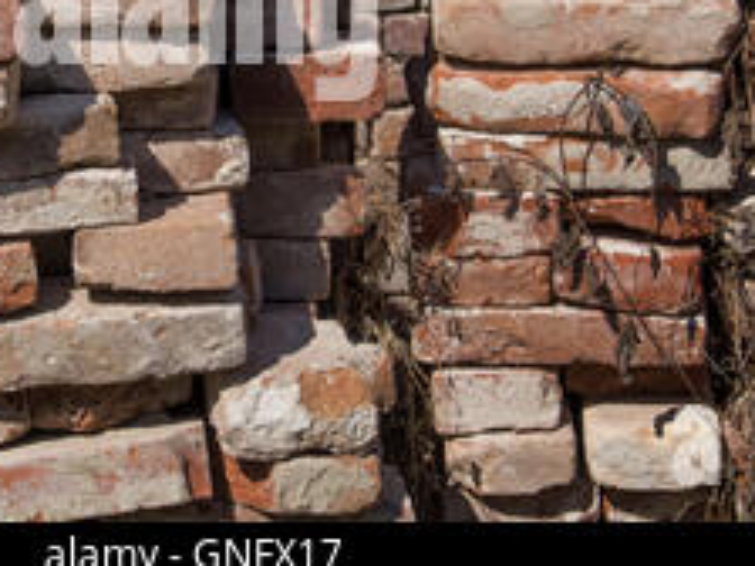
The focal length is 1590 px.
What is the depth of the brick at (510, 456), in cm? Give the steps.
Edges: (446, 472), (577, 457)
Real size ≈ 31.0 cm
Size in the image = √((577 − 446)² + (472 − 457)²) = 132 px
Depth = focal length × real size ÷ size in the image = 1590 × 31.0 ÷ 132 = 373.4 cm
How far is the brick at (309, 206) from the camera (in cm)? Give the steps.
Edges: (238, 201), (365, 201)
Real size ≈ 28.9 cm
Size in the image = 365 − 238 = 127 px
Depth = focal length × real size ÷ size in the image = 1590 × 28.9 ÷ 127 = 361.8 cm
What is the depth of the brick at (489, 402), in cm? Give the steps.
Edges: (430, 402), (563, 393)
Real size ≈ 31.4 cm
Size in the image = √((563 − 430)² + (402 − 393)²) = 133 px
Depth = focal length × real size ÷ size in the image = 1590 × 31.4 ÷ 133 = 375.4 cm
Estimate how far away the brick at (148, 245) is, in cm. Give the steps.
Edges: (71, 247), (237, 241)
Real size ≈ 33.6 cm
Size in the image = √((237 − 71)² + (247 − 241)²) = 166 px
Depth = focal length × real size ÷ size in the image = 1590 × 33.6 ÷ 166 = 321.8 cm
